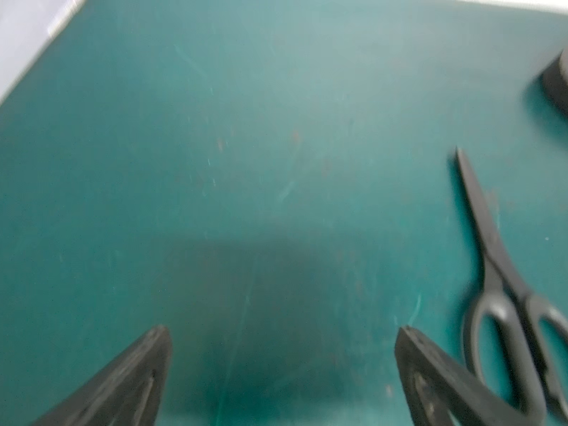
Q: Camera distance of point 403,135, in cm?
A: 20.7
Q: Point 15,197 or point 157,101, which one's closer?
A: point 15,197
Q: Need depth of point 476,154 from the camera. (in cm)
A: 20.3
Q: Point 157,101 from point 403,135, distance, in cm?
A: 21.9
